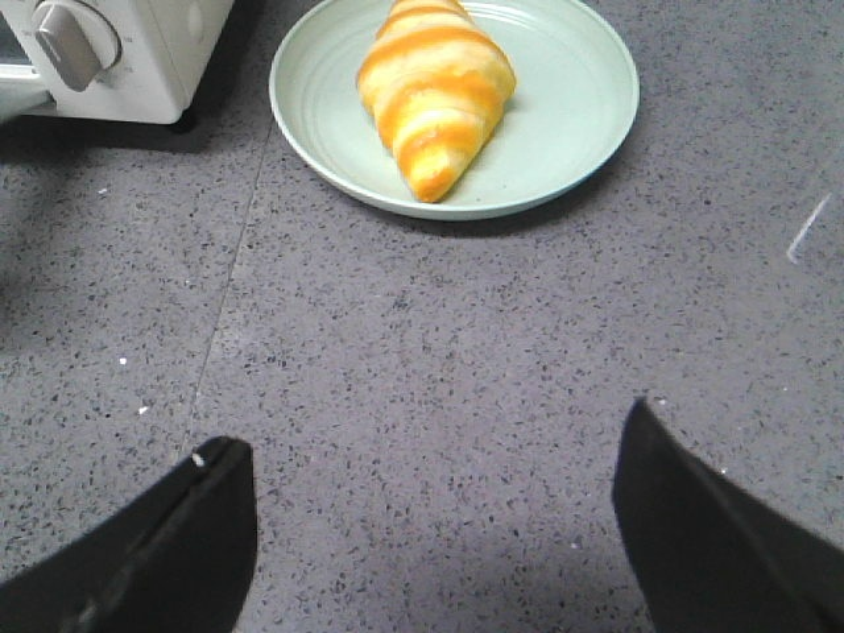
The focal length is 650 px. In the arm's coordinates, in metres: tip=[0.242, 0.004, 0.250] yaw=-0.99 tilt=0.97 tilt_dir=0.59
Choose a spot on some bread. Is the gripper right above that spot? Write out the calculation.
Bread: pixel (435, 79)
Where the gripper would land: (443, 619)
Offset right in the picture ≈ 0.006 m
Offset up in the picture ≈ 0.233 m
Picture right, in the arm's axes = (cos(yaw), sin(yaw)) = (cos(-0.99), sin(-0.99)) = (0.549, -0.836)
Picture up, in the arm's axes = (-sin(yaw), cos(yaw)) = (0.836, 0.549)
Move = offset right · picture right + offset up · picture up = 0.006 · (0.549, -0.836) + 0.233 · (0.836, 0.549) = (0.198, 0.123) m
New position = tip + move = (0.242, 0.004) + (0.198, 0.123) = (0.440, 0.127) m
Length of the move = √(0.198² + 0.123²) = 0.233 m
Lined up (within 0.02 m)? 0.233 ≥ 0.02, so no
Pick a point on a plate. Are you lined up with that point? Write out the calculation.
Plate: pixel (570, 112)
Where the gripper would land: (443, 619)
Offset right in the picture ≈ 0.081 m
Offset up in the picture ≈ 0.252 m
Picture right, in the arm's axes = (cos(yaw), sin(yaw)) = (cos(-0.99), sin(-0.99)) = (0.549, -0.836)
Picture up, in the arm's axes = (-sin(yaw), cos(yaw)) = (0.836, 0.549)
Move = offset right · picture right + offset up · picture up = 0.081 · (0.549, -0.836) + 0.252 · (0.836, 0.549) = (0.255, 0.071) m
New position = tip + move = (0.242, 0.004) + (0.255, 0.071) = (0.497, 0.075) m
Length of the move = √(0.255² + 0.071²) = 0.265 m
Lined up (within 0.02 m)? 0.265 ≥ 0.02, so no
